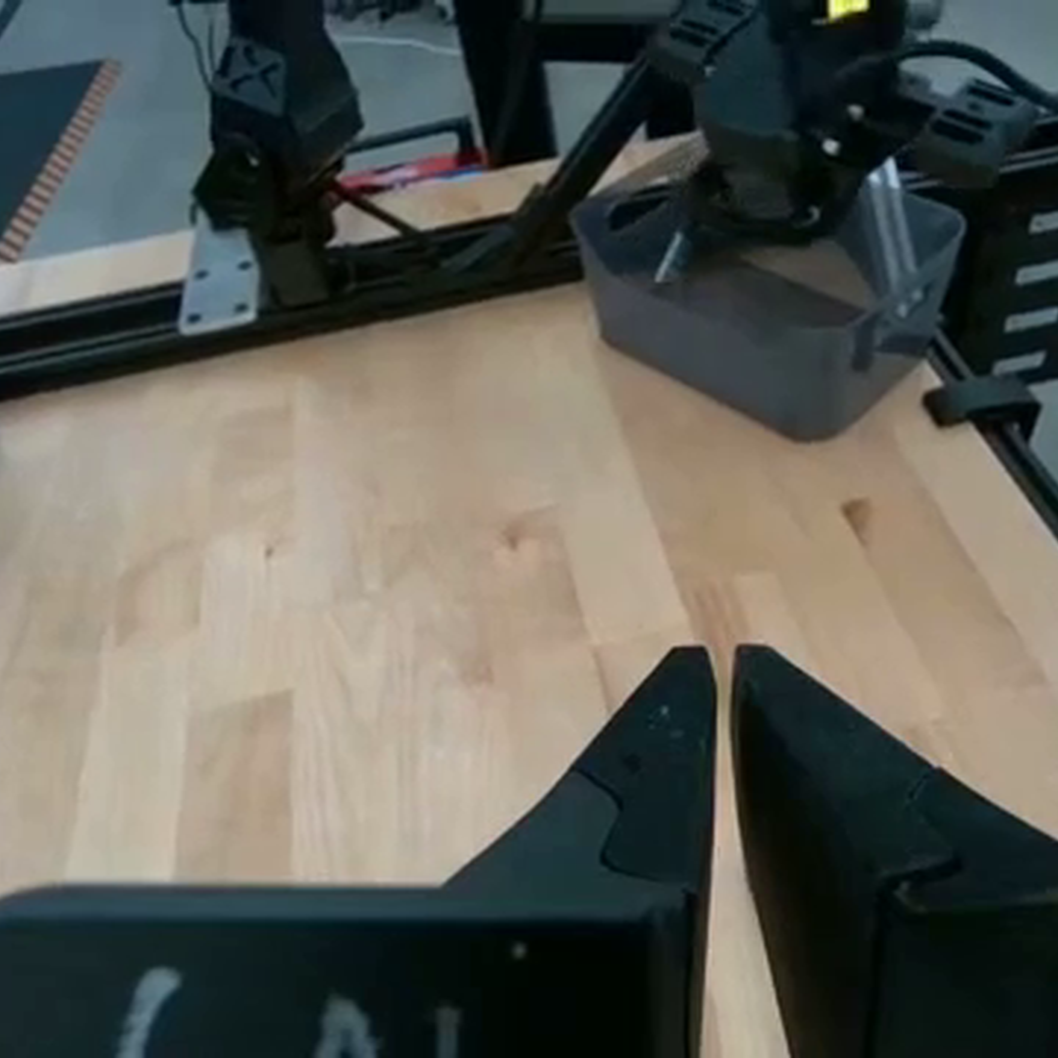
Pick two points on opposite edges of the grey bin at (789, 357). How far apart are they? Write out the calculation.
Actual size ~ 19.3 cm
Edge pixels: (596, 305), (939, 314)
Size in the image = sqrt((939 - 596)**2 + (314 - 305)**2) = 343 px
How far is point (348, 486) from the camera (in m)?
0.530
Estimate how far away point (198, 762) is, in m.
0.419
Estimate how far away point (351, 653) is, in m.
0.452
